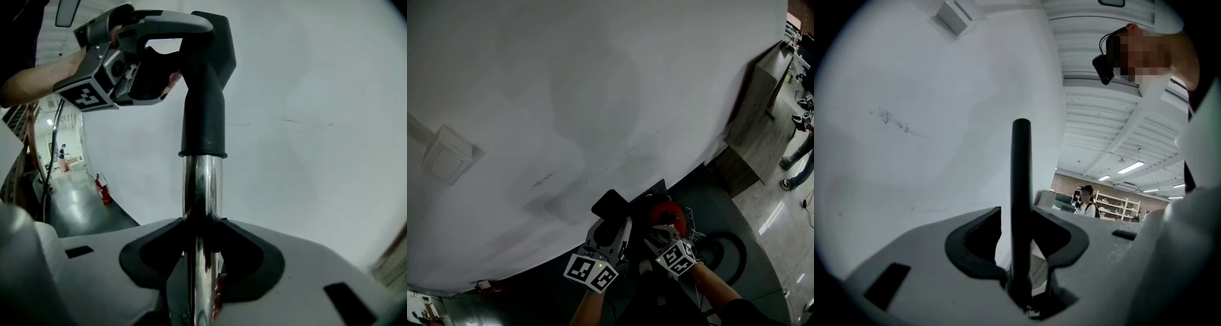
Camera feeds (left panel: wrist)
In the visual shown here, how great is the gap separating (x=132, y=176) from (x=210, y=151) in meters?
0.74

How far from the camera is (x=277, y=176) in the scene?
11.01 inches

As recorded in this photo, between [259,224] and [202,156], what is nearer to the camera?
[202,156]

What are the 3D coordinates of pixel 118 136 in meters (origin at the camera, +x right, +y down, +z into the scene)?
(-0.593, -0.181, 0.645)

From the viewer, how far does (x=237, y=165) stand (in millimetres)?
330

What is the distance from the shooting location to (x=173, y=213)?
1.749 ft

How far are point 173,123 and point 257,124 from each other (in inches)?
11.40

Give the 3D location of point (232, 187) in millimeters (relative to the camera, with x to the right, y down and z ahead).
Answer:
(96, 83, 356)

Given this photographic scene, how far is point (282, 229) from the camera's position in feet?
1.00

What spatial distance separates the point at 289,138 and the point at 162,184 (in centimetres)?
53.9

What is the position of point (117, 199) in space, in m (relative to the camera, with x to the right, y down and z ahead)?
(-0.962, 0.412, 1.014)

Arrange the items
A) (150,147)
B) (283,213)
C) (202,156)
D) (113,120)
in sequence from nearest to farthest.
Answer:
(202,156)
(283,213)
(150,147)
(113,120)

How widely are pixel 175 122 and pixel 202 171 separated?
356 mm

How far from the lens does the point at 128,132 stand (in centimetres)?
56.4

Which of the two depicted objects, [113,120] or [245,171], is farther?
[113,120]

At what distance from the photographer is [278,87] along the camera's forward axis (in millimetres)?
214

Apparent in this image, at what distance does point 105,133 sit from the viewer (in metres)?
0.78

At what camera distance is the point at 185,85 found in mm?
336

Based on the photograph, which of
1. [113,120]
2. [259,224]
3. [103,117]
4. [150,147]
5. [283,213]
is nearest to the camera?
[283,213]

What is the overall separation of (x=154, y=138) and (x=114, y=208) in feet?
4.18

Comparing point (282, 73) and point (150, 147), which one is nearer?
point (282, 73)

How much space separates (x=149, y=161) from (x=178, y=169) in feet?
0.62

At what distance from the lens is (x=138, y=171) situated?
23.81 inches
